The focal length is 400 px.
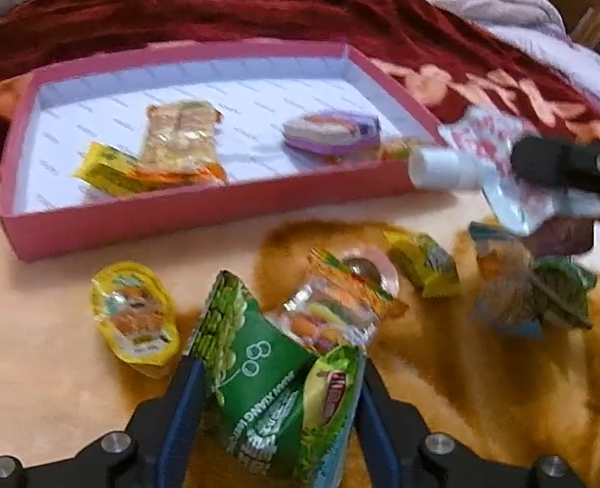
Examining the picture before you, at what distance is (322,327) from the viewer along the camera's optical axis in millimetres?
150

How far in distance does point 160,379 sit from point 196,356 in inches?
1.67

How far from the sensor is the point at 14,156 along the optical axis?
178 millimetres

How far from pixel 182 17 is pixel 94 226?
44.5cm

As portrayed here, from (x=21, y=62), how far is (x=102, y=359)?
1.243 feet

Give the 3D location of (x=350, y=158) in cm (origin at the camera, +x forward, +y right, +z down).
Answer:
(24.1, 3.2, -5.3)

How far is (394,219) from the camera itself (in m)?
0.237

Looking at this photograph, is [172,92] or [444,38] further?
[444,38]

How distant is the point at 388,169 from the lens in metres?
0.223

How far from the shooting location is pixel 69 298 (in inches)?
6.28

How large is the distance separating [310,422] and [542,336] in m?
0.167

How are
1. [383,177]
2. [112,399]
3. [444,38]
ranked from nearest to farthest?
[112,399] < [383,177] < [444,38]

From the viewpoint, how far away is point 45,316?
0.150m

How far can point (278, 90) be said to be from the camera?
31.3cm

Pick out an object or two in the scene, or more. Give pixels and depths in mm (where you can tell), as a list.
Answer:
- clear candy bag (335, 301)
- green snack bag (274, 399): 109 mm
- purple packet (335, 133): 220 mm
- orange wafer pack (177, 139): 198 mm
- yellow packet (106, 165): 183 mm
- yellow jelly cup (135, 318): 143 mm

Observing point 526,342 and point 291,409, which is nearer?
point 291,409

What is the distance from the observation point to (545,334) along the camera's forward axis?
0.198 metres

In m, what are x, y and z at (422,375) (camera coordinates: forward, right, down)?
(0.169, 0.057, 0.060)
